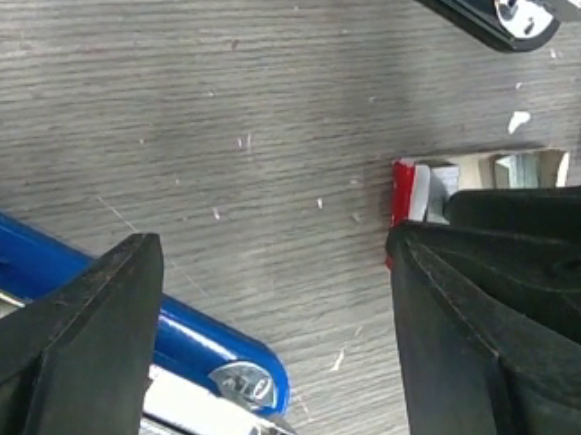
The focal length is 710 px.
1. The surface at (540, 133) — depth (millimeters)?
About 258 mm from the camera.
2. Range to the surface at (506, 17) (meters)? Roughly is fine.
That's 0.23 m.
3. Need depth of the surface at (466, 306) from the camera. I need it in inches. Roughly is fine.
The camera is 4 in from the surface at (466, 306).
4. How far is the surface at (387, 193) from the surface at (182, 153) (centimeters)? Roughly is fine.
Best guess: 7 cm.
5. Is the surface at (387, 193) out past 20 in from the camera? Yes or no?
No
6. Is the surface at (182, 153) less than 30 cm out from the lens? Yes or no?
Yes
